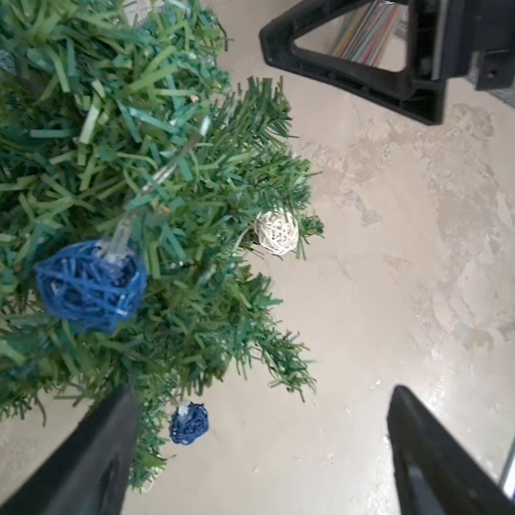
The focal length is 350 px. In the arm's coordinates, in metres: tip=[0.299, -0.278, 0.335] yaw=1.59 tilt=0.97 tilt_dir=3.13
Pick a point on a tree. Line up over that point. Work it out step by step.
Tree: pixel (106, 133)
Going straight down, the gripper lands at: (250, 409)
Gap right in the image ~ -0.052 m
Gap up in the image ~ 0.074 m
Image right, in the arm's axes = (cos(yaw), sin(yaw)) = (cos(1.59), sin(1.59)) = (-0.019, 1.000)
Image up, in the arm's axes = (-sin(yaw), cos(yaw)) = (-1.000, -0.019)
Move = gap right * image right + gap up * image up = -0.052 * (-0.019, 1.000) + 0.074 * (-1.000, -0.019) = (-0.073, -0.053) m
Target = tip + move = (0.299, -0.278) + (-0.073, -0.053) = (0.226, -0.331) m
Distance to move = sqrt((-0.073)**2 + (-0.053)**2) = 0.090 m
Already lined up (within 0.02 m)? 0.090 >= 0.02, so no
